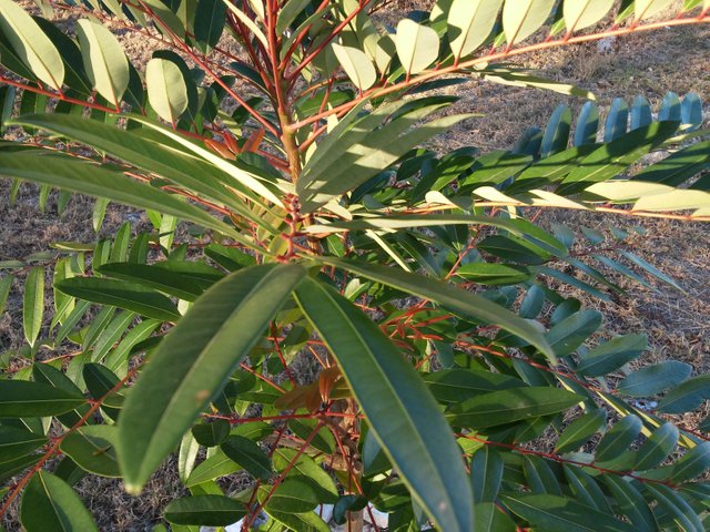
how far away is the green leaflet at pixel 447,299 from the camera in this shot
(in millimetres) A rough figure will do. The camera is 451 mm from the green leaflet at pixel 447,299.
